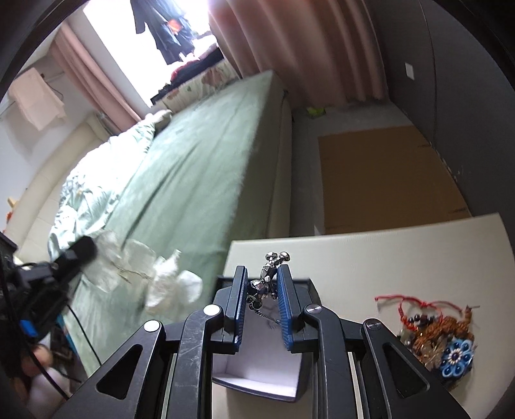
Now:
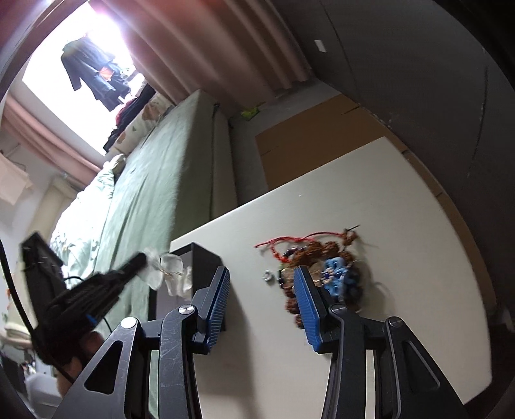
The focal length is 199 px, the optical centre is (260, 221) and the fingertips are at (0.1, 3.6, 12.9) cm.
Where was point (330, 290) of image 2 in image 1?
[450, 371]
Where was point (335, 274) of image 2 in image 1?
[463, 356]
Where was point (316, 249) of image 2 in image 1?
[453, 328]
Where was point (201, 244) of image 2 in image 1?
[291, 262]
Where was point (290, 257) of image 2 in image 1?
[415, 324]
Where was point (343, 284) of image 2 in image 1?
[465, 367]
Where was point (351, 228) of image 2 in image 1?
[472, 307]
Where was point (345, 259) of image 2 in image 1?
[471, 342]
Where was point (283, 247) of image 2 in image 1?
[406, 308]
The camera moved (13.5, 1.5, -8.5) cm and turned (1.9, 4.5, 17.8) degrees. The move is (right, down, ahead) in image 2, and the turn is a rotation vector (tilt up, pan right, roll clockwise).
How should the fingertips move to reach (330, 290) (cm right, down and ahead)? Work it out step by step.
Match in image 1: (450, 371)
Lens distortion: too large to triangulate
Depth by eye: about 16.5 cm
Right of the camera: about 6.4 cm
Down from the camera: about 6.3 cm
From the fingertips = (right, down, depth) - fingertips = (6.4, 6.3, 16.5) - (0.1, 3.6, 12.9) = (6.3, 2.7, 3.6) cm
Between the fingers? no
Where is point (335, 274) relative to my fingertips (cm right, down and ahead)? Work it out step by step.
Match in image 1: (463, 356)
Lens distortion: too large to triangulate
Depth by eye: about 16.3 cm
Right of the camera: about 6.7 cm
Down from the camera: about 4.7 cm
From the fingertips = (right, down, depth) - fingertips = (6.7, 4.7, 16.3) - (0.1, 3.6, 12.9) = (6.6, 1.1, 3.4) cm
Between the fingers? no
